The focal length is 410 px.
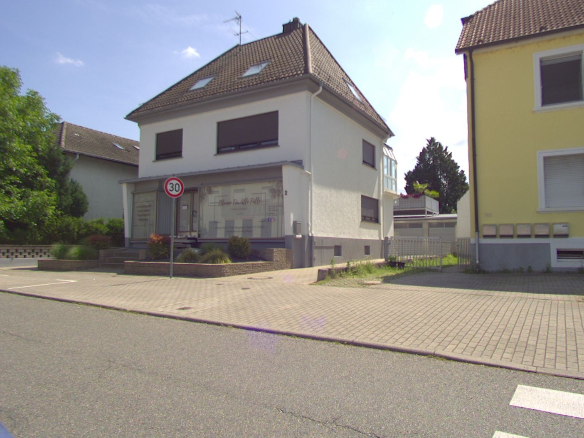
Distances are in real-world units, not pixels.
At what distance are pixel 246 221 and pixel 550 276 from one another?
35.9 feet

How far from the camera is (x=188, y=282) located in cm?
1177

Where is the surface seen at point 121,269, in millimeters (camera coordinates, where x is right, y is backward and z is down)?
(-6232, -15598, 1797)

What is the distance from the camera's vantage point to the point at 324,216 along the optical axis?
58.1ft

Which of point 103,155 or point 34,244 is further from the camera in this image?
point 103,155

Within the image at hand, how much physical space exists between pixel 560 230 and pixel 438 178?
68.0 meters

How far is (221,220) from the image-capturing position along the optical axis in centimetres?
1785

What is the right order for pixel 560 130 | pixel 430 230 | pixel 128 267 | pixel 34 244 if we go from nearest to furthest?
1. pixel 560 130
2. pixel 128 267
3. pixel 34 244
4. pixel 430 230

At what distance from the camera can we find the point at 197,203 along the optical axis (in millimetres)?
19726

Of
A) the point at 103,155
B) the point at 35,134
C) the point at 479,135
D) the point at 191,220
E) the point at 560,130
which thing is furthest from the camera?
the point at 103,155

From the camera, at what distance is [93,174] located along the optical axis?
2692 centimetres

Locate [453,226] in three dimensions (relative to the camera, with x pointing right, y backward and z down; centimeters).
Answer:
(1400, -3532, 60)

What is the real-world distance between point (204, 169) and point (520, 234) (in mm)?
13375

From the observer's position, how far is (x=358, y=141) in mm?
21095

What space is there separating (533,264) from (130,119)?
19293 millimetres

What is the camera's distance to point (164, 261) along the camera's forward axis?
1371 centimetres

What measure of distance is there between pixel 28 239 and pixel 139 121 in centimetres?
775

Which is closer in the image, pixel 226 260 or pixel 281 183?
pixel 226 260

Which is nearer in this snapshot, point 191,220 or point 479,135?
point 479,135

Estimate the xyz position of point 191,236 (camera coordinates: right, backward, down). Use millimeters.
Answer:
(-4636, -19548, 784)

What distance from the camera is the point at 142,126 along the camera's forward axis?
21888 mm

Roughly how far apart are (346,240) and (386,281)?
907 cm

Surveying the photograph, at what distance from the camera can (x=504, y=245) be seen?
12556 millimetres
